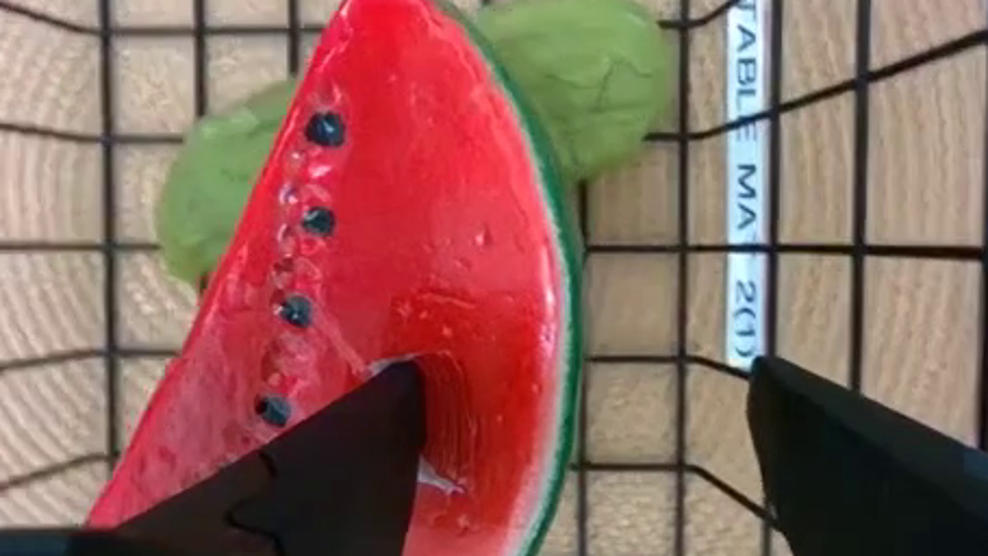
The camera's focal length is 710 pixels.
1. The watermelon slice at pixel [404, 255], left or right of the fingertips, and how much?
Left by 1.1 inches
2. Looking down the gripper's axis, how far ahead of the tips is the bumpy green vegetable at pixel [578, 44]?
2.2 inches
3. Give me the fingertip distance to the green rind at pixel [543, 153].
1.5 inches
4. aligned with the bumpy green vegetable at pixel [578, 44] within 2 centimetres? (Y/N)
N
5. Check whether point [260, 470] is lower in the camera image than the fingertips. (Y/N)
Y
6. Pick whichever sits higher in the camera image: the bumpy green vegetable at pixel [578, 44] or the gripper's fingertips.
The bumpy green vegetable at pixel [578, 44]
